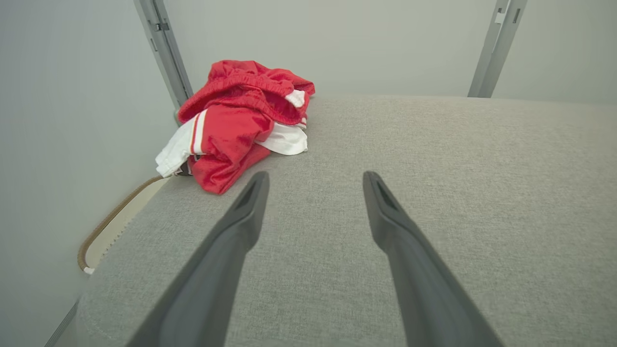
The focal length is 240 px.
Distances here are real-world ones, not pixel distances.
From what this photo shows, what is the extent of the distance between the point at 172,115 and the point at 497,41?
99.9 cm

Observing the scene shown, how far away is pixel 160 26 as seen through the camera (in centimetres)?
74.8

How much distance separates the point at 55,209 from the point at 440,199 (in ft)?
2.103

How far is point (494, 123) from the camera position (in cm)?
34.8

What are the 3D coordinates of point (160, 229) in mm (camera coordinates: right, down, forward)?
(-157, 68, 250)

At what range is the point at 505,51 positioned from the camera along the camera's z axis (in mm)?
644

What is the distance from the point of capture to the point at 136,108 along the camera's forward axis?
2.031ft

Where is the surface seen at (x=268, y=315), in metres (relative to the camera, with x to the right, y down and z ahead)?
(-0.030, 0.117, 0.182)

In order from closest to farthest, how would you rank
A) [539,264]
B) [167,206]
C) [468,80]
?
[539,264] → [167,206] → [468,80]

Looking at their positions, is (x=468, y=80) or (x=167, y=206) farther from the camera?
(x=468, y=80)

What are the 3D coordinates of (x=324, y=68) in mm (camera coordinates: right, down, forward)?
(56, -316, 755)

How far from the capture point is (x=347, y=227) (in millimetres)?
229

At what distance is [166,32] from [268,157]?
2.404 ft

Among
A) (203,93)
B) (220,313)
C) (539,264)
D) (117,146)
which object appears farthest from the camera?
(117,146)

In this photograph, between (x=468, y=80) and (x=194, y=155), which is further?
(x=468, y=80)

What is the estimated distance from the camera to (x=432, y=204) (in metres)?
0.239

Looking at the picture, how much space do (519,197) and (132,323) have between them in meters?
0.381

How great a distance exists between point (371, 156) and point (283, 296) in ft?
0.632

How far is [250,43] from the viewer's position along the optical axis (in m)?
0.747

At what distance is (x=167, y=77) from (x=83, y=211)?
18.29 inches

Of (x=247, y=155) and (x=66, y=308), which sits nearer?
(x=247, y=155)

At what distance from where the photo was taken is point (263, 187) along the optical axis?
9.8 centimetres

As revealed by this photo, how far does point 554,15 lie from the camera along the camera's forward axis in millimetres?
569
